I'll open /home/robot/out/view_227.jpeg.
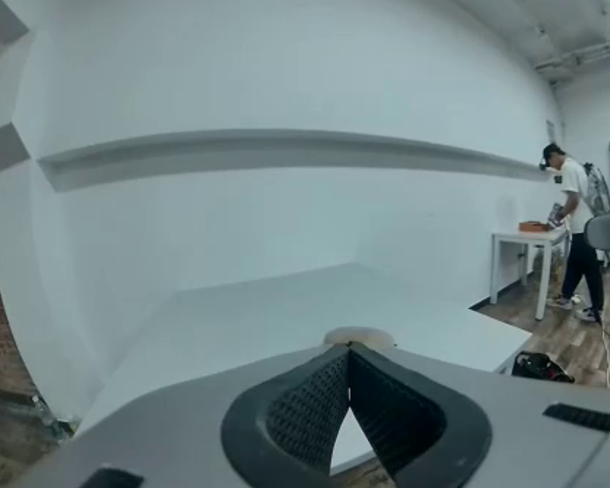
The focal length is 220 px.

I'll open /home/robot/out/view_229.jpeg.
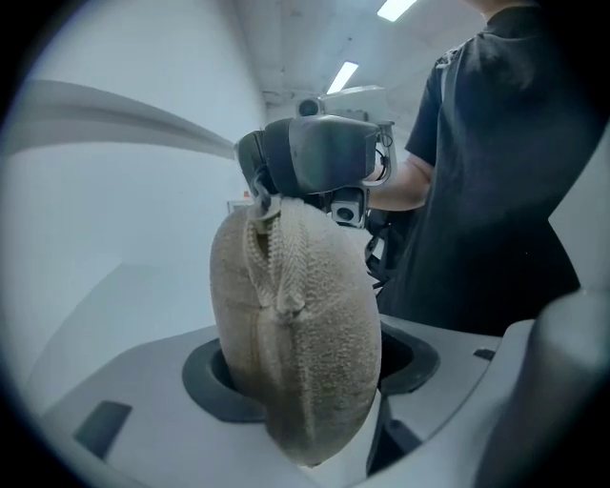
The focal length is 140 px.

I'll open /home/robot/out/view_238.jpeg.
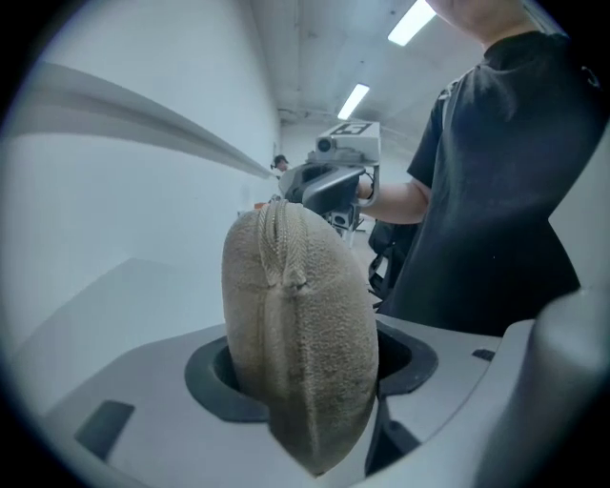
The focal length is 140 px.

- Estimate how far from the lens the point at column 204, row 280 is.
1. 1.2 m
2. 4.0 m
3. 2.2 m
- 1
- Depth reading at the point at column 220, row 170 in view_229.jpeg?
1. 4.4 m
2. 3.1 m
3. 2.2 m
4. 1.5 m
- 4
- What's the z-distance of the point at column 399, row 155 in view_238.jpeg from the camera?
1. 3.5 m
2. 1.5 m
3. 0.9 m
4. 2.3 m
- 1
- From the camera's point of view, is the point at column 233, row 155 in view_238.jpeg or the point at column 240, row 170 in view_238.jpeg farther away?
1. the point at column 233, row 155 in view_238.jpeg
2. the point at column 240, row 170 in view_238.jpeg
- 2
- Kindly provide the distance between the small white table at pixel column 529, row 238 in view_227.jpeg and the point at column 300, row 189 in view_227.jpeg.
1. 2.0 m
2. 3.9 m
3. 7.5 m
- 1
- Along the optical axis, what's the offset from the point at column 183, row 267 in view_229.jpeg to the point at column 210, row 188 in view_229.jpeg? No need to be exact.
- 0.4 m
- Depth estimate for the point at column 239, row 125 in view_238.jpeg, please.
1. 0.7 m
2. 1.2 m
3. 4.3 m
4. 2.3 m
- 2
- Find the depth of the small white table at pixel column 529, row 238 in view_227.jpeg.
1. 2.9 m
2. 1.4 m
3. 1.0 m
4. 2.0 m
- 2
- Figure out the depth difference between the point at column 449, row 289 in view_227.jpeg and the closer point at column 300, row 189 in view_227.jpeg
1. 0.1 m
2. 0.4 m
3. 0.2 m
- 2
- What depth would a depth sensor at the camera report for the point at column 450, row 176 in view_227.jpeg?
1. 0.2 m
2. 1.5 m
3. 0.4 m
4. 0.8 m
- 2
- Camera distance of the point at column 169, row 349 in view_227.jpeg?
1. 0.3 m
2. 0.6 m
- 2
